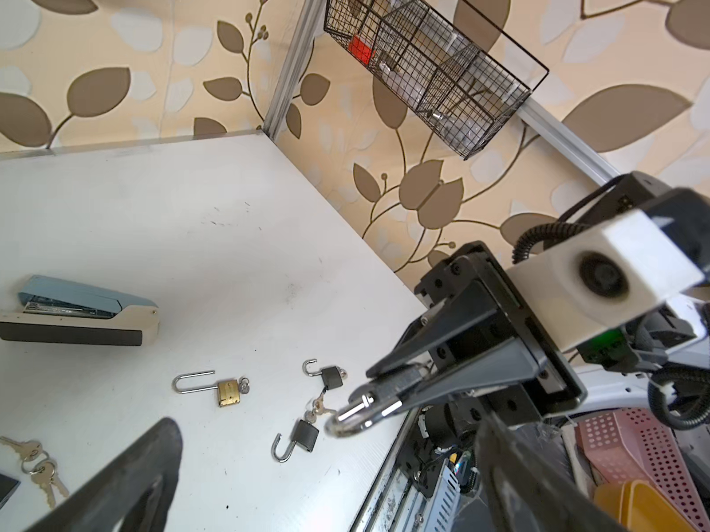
The stapler lies at roughly 35.0 cm from the camera.
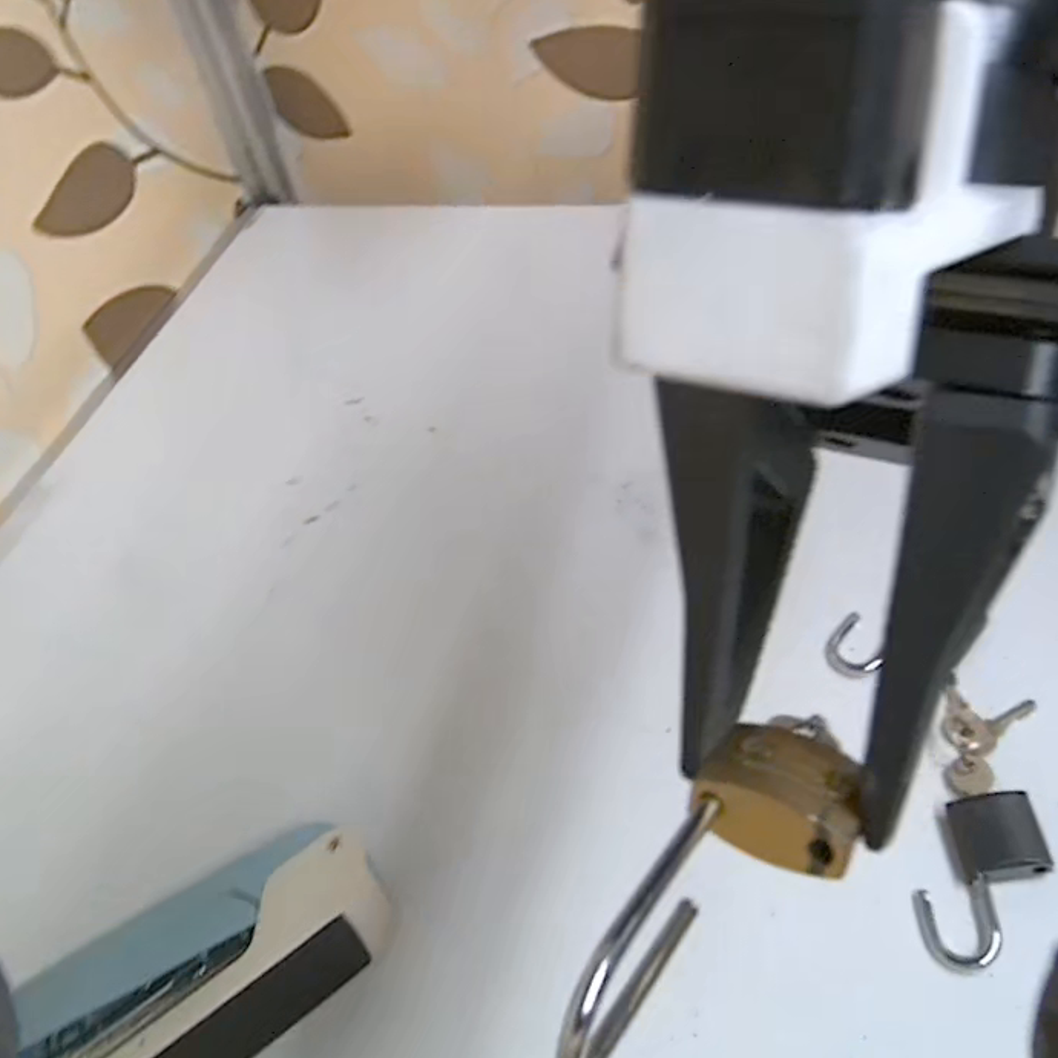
The brass padlock at column 781, row 781 lies at roughly 19.3 cm from the camera.
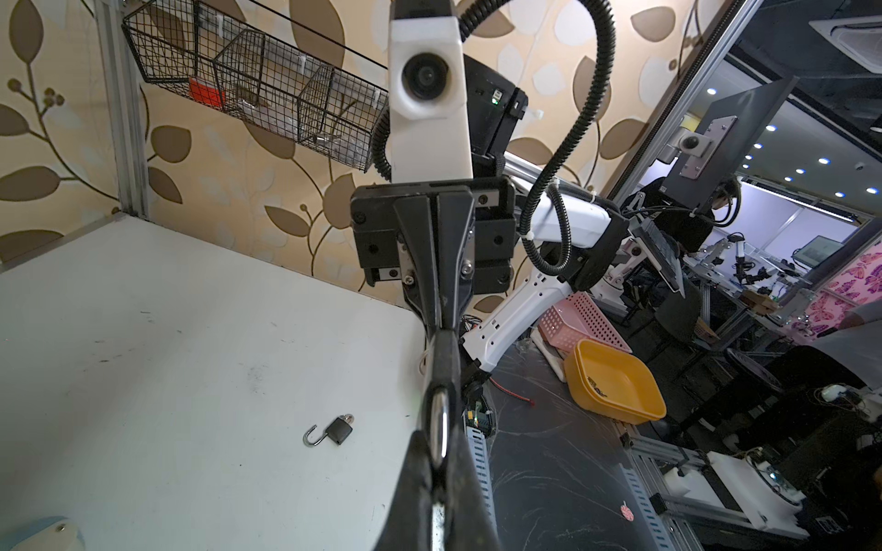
The pink basket lies at roughly 86.5 cm from the camera.
